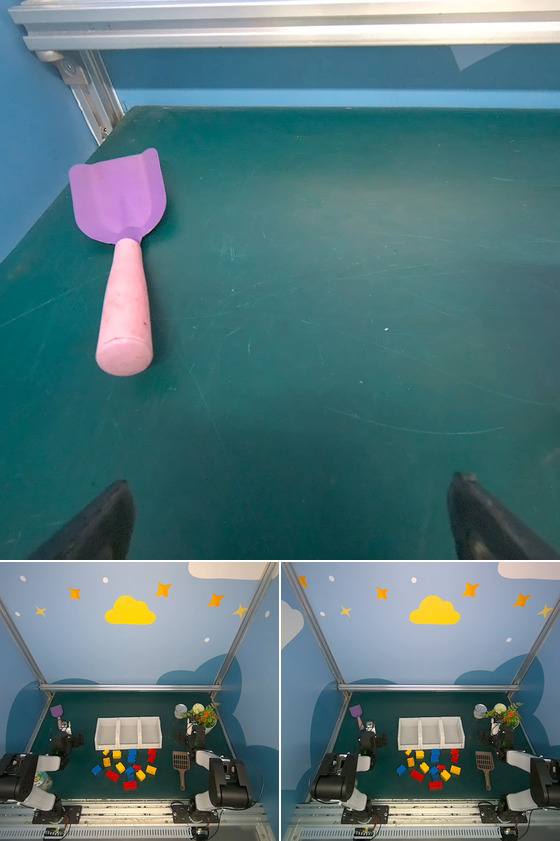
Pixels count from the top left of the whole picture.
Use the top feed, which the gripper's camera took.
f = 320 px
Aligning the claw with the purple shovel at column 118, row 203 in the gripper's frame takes 12 cm left and 4 cm up.
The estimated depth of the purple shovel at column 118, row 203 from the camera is 23 cm.
